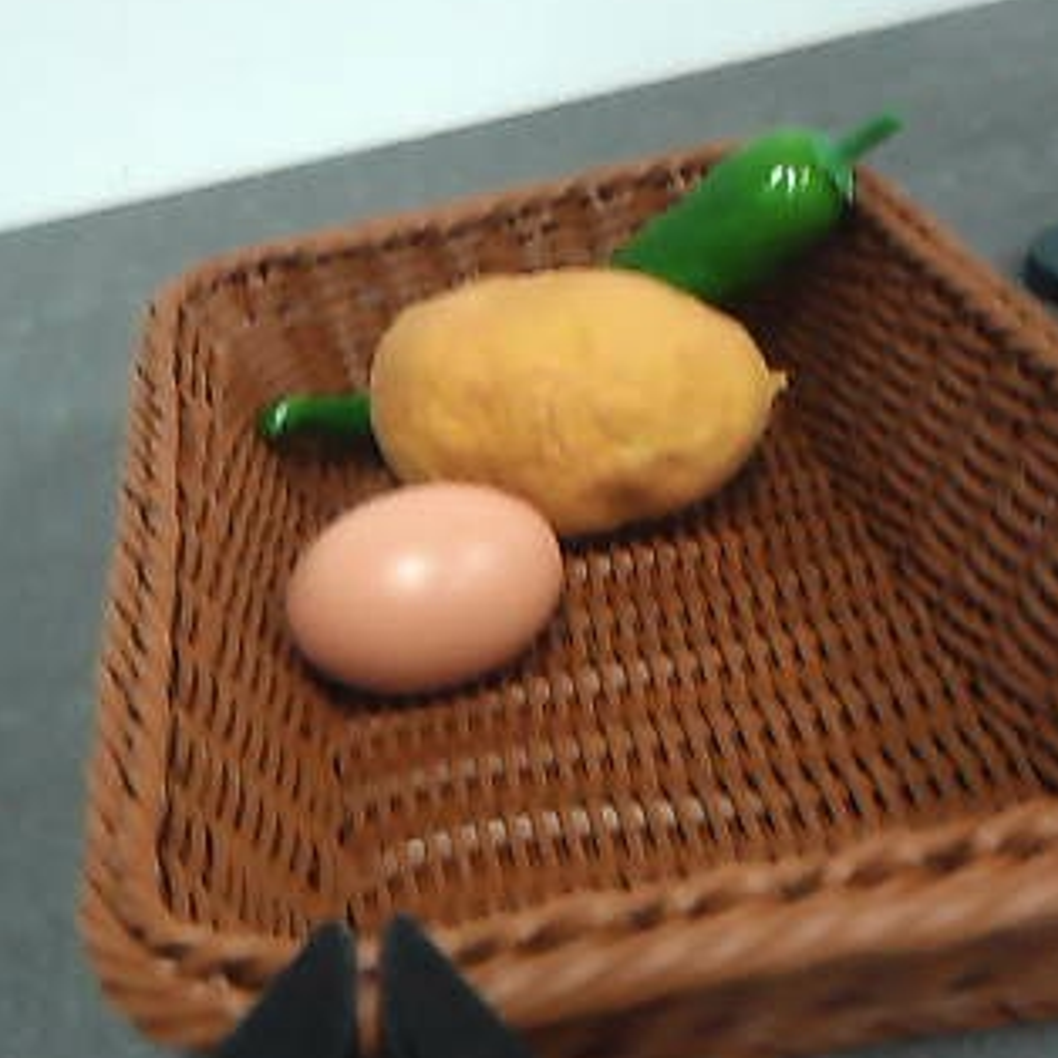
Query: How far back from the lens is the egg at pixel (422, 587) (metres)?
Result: Roughly 0.308 m from the viewpoint.
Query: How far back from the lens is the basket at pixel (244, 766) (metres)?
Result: Roughly 0.279 m from the viewpoint.
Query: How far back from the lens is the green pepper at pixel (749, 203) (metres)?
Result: Roughly 0.380 m from the viewpoint.
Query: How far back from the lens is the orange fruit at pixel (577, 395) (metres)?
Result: Roughly 0.335 m from the viewpoint.
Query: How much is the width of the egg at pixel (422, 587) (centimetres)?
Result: Around 5.9 cm across.
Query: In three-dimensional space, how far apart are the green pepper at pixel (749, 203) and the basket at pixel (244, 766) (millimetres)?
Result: 201 mm or so.
